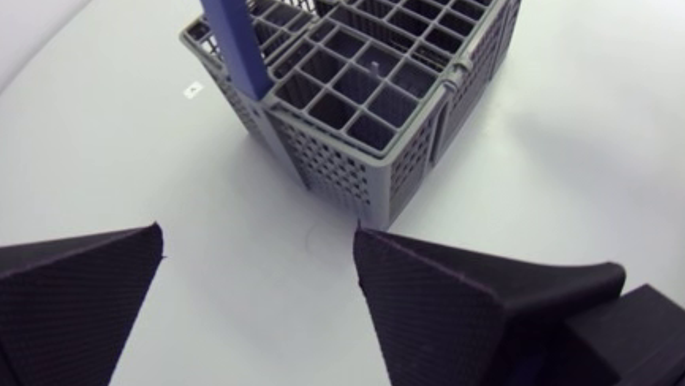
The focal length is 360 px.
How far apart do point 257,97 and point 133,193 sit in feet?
0.64

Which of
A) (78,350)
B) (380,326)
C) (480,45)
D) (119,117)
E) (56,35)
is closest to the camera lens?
(78,350)

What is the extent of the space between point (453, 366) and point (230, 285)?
0.714 feet

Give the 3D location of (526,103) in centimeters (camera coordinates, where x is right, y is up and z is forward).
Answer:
(15.9, 6.8, 27.1)

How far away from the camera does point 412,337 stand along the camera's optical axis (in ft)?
0.24

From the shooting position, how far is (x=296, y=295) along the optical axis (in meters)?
0.24

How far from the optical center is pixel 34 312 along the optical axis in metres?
0.04

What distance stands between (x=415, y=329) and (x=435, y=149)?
0.17 metres

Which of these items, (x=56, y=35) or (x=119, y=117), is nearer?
(x=119, y=117)

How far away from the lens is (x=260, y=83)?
15.6cm

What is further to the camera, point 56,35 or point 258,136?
point 56,35

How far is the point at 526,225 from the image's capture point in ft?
0.78

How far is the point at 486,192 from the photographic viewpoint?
0.25 m

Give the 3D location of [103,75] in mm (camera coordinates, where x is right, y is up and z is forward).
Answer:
(-289, 139, 349)

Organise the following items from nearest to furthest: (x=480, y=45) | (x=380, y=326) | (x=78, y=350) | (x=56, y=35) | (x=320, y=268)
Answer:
(x=78, y=350), (x=380, y=326), (x=480, y=45), (x=320, y=268), (x=56, y=35)

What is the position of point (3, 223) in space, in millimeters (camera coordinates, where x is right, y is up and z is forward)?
(-396, -56, 286)

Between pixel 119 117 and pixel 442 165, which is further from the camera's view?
pixel 119 117

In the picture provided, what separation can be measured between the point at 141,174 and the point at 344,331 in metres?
0.22

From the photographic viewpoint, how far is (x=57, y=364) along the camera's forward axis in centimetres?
4.7

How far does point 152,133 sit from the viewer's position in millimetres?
304

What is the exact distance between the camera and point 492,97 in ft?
0.91

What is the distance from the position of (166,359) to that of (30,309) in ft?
0.75

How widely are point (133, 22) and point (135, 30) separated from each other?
0.071 feet
